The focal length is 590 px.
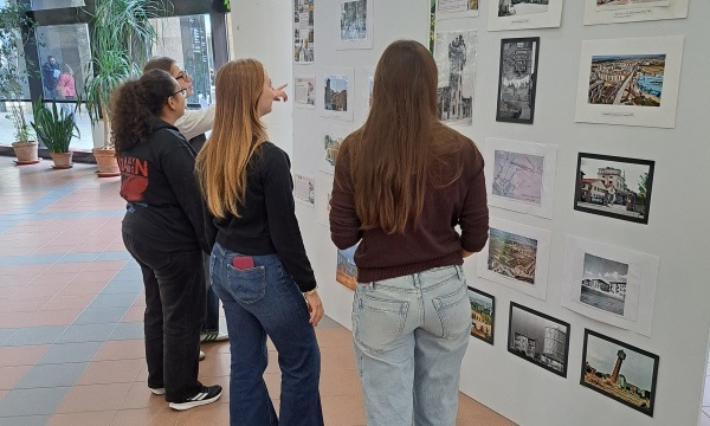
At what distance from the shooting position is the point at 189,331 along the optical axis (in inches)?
99.3

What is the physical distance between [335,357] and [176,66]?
165 centimetres

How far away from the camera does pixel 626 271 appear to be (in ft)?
6.34

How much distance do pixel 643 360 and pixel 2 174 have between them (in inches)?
345

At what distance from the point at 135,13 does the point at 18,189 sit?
8.71ft

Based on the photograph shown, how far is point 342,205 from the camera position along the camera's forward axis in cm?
159

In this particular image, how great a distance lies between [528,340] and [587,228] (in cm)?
55

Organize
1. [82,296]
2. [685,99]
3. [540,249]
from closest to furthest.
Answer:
1. [685,99]
2. [540,249]
3. [82,296]

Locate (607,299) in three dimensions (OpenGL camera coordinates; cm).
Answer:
(85, -29, -200)

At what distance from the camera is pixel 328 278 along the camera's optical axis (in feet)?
11.5

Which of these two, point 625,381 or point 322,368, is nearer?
point 625,381

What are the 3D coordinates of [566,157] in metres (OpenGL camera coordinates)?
(0.73, 0.19, -2.05)

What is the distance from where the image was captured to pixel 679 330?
183cm

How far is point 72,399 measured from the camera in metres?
2.74

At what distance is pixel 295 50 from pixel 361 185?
83.6 inches

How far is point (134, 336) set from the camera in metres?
3.40

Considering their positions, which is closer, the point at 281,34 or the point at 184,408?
the point at 184,408

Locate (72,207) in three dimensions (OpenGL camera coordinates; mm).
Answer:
(-3098, 58, -6523)

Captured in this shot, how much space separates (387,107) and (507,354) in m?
1.37

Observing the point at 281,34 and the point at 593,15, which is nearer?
the point at 593,15

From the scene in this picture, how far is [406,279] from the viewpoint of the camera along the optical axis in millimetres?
1578

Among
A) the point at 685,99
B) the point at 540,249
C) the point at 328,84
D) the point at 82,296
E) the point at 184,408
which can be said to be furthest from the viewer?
the point at 82,296

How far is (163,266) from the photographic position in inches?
93.7
